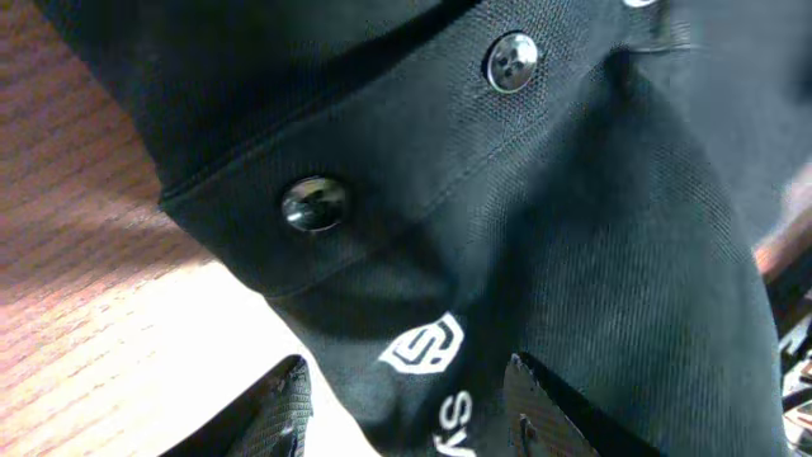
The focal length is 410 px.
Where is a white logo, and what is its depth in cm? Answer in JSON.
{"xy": [425, 343], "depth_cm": 10.2}
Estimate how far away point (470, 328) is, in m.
0.106
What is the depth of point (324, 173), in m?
0.076
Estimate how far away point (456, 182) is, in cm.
9.2
